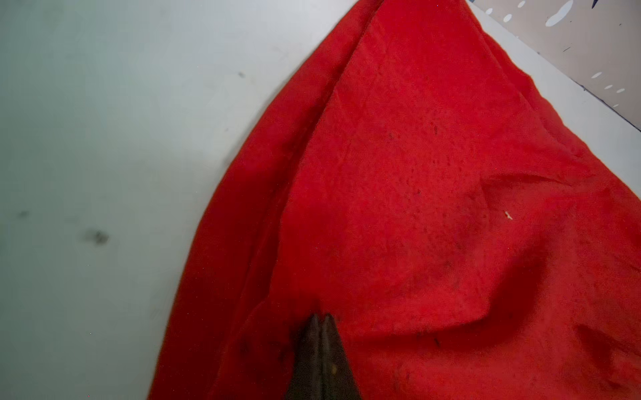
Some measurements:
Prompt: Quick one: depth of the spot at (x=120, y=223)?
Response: 78 mm

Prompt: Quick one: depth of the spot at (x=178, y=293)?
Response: 80 mm

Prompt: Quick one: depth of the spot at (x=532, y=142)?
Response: 198 mm

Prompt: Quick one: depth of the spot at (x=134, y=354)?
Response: 72 mm

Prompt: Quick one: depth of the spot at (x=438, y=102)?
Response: 159 mm

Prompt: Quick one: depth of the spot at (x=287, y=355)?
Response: 86 mm

